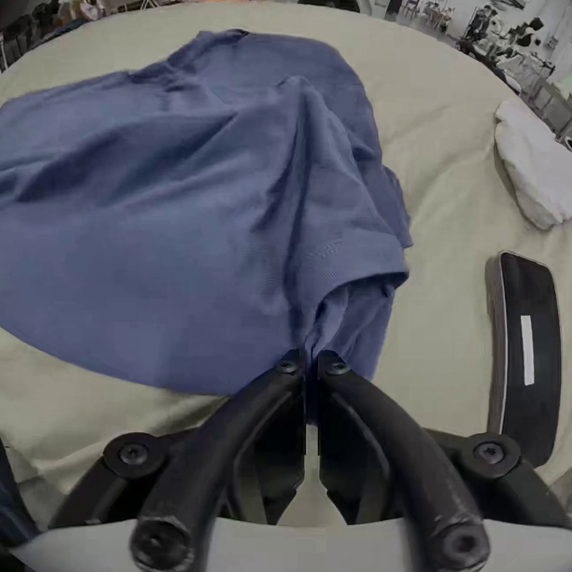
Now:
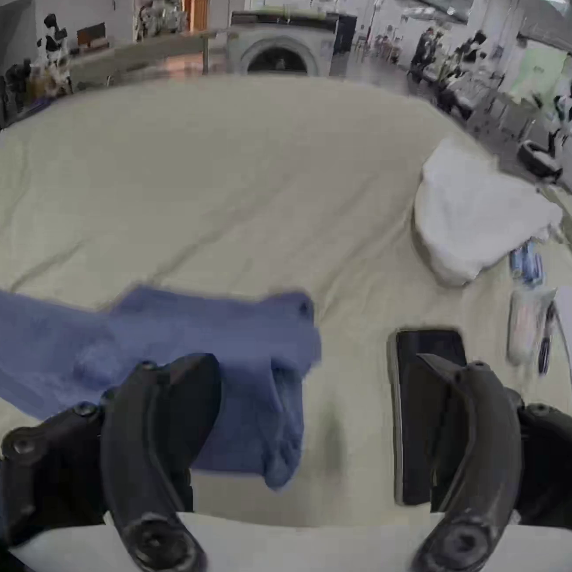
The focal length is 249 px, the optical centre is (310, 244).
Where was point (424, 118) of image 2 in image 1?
[486, 76]
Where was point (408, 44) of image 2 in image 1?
[459, 16]
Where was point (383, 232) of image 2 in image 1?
[471, 152]
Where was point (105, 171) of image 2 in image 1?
[143, 59]
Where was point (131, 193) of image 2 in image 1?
hidden
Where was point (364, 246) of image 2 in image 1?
[455, 158]
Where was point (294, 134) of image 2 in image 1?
[364, 49]
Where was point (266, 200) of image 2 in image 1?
hidden
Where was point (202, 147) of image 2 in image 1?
hidden
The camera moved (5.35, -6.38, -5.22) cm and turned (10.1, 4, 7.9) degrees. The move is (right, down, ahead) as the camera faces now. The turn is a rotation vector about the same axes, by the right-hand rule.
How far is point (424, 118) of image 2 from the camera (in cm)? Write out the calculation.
Same point in image 1: (486, 76)
Lens distortion: too large to triangulate
Estimated depth: about 66.7 cm
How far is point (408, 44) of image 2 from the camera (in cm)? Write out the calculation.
Same point in image 1: (459, 16)
Lens distortion: too large to triangulate
Estimated depth: about 513.2 cm
